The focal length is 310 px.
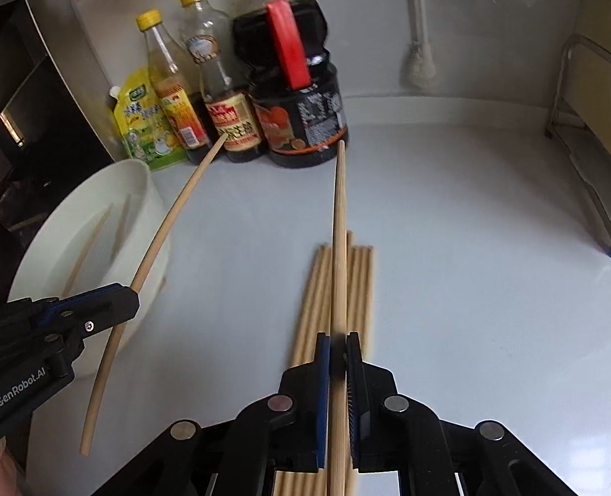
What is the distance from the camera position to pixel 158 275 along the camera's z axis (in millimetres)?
282

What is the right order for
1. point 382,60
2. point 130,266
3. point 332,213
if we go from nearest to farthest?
point 130,266 → point 332,213 → point 382,60

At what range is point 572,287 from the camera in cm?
18.3

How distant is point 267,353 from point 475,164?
0.29 metres

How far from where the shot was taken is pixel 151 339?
0.26m

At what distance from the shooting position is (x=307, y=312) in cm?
23.4

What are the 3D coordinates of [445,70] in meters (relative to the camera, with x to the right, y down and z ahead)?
(0.165, -0.225, 0.304)

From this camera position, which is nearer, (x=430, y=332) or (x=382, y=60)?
(x=430, y=332)

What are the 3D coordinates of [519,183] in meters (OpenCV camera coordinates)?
(0.226, -0.075, 0.264)

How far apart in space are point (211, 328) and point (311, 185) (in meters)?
0.18

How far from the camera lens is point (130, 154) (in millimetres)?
461

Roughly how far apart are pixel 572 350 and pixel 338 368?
197mm

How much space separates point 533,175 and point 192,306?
0.39m

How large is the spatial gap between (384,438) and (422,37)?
377mm

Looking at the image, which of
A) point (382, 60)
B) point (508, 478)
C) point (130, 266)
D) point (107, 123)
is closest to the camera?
point (508, 478)

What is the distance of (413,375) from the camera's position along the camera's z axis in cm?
18.6

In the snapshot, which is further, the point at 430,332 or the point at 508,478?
the point at 430,332

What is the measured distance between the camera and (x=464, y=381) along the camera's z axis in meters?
0.17

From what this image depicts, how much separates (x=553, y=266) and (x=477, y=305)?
0.295ft

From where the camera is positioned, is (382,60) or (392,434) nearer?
(392,434)

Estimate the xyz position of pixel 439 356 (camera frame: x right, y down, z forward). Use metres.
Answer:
(0.093, 0.075, 0.189)

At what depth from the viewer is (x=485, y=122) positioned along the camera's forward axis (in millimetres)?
333

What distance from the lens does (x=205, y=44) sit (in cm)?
26.4
